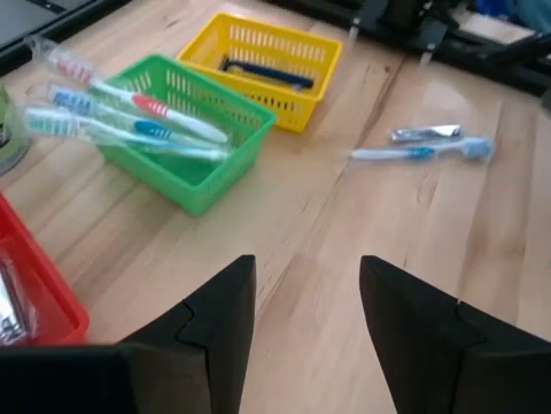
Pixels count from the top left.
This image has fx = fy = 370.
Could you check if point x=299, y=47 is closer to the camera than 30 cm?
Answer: no
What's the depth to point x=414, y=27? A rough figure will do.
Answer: 51 cm
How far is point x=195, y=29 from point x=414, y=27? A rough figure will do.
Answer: 30 cm
